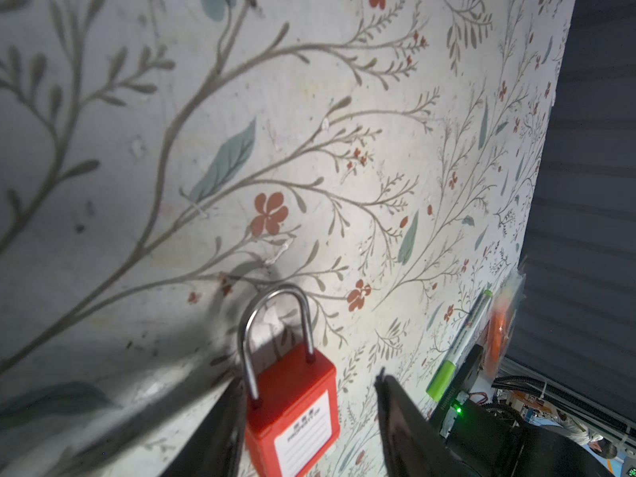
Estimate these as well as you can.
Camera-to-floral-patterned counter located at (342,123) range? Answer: 10.7cm
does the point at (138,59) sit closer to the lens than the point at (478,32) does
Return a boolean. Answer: True
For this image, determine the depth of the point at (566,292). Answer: 47.6cm
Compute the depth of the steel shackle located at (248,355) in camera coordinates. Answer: 9.4cm
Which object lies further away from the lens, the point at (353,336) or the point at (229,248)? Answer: The point at (353,336)
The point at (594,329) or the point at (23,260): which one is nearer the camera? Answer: The point at (23,260)
